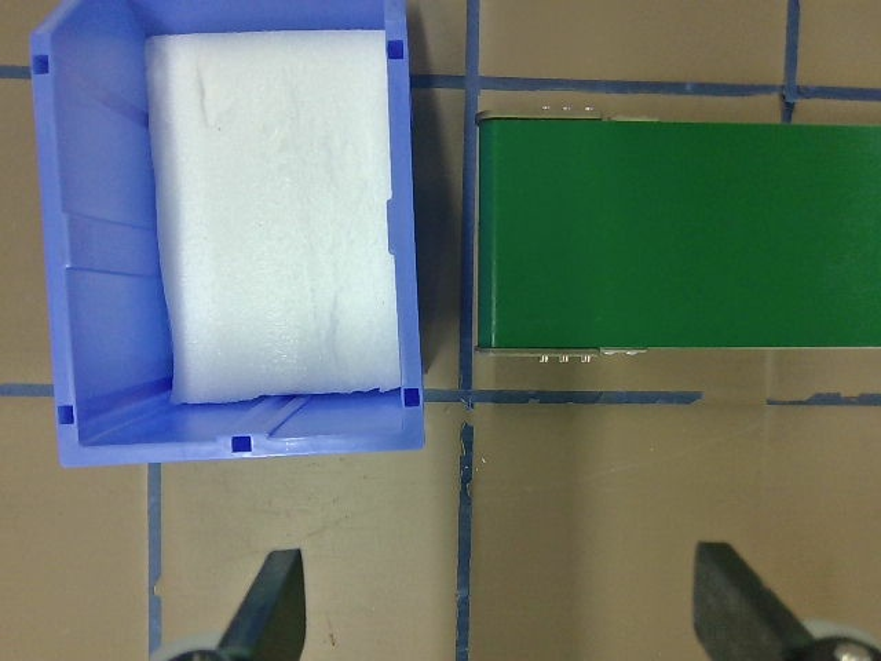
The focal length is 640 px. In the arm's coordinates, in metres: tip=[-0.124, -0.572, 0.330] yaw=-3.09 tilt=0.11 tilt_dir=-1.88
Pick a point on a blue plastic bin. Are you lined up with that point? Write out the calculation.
Blue plastic bin: at (112, 338)
Spot straight below the gripper: (447, 404)
Gap right in the picture ≈ -0.207 m
Gap up in the picture ≈ 0.058 m
Picture right, in the arm's axes = (cos(yaw), sin(yaw)) = (cos(-3.09), sin(-3.09)) = (-0.999, -0.052)
Picture up, in the arm's axes = (-sin(yaw), cos(yaw)) = (0.052, -0.999)
Move = gap right × picture right + gap up × picture up = -0.207 × (-0.999, -0.052) + 0.058 × (0.052, -0.999) = (0.210, -0.047) m
Target = tip + move = (-0.124, -0.572) + (0.210, -0.047) = (0.086, -0.619) m
Distance to move = √(0.210² + (-0.047)²) = 0.215 m
Lined up (within 0.02 m)? 0.215 ≥ 0.02, so no
